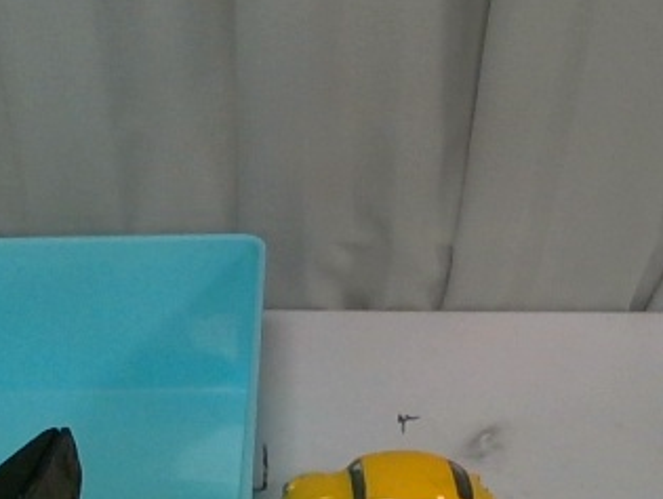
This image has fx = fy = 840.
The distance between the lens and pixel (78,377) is forty-nine centimetres.
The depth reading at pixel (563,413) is forty-nine centimetres.
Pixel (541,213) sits fifty-two centimetres from the camera.
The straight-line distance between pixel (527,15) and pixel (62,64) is twenty-five centimetres.
